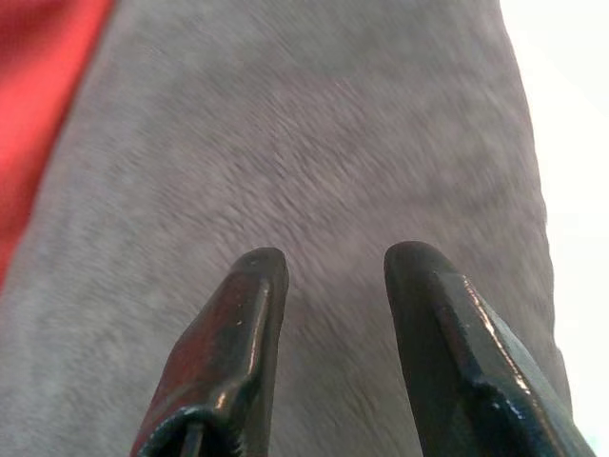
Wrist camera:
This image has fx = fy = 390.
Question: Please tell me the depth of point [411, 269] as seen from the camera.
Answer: 84 mm.

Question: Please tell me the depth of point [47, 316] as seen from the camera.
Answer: 136 mm.

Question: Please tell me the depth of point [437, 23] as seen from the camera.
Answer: 166 mm.

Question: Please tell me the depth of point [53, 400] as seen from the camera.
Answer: 123 mm.

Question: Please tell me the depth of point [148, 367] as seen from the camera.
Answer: 121 mm.

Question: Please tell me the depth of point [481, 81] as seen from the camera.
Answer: 158 mm.

